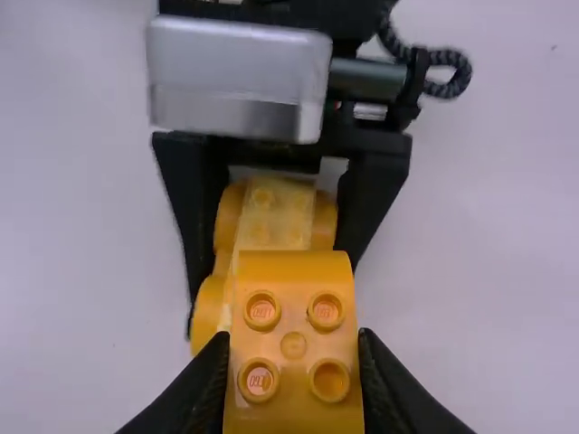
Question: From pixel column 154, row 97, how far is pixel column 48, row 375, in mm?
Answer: 136

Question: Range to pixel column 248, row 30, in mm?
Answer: 79

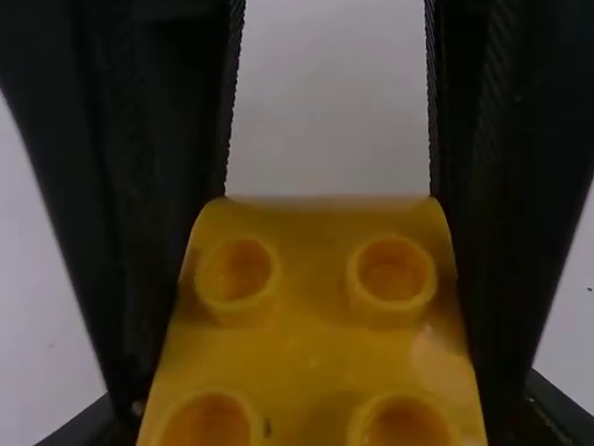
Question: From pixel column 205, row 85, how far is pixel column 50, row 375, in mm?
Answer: 78

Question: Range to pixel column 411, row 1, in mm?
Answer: 200

